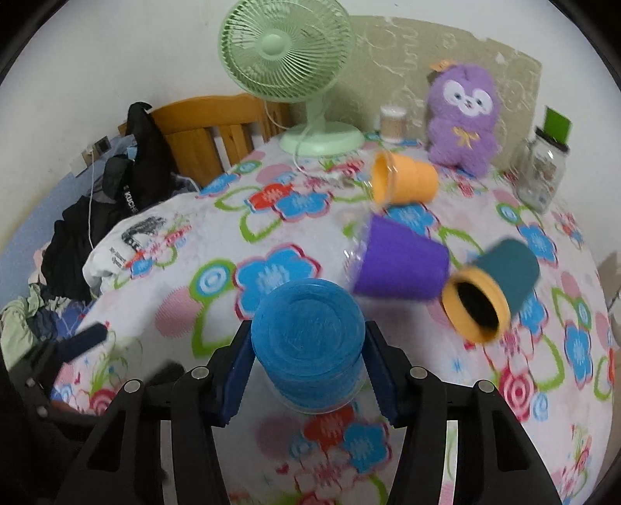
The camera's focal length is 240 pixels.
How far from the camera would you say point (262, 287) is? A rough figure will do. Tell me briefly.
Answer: Looks like 23 cm.
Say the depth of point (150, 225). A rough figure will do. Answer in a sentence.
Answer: It's roughly 47 cm from the lens.
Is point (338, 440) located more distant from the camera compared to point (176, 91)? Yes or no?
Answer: no
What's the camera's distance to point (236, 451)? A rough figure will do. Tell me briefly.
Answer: Approximately 13 cm.
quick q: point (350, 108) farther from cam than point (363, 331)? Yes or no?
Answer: yes
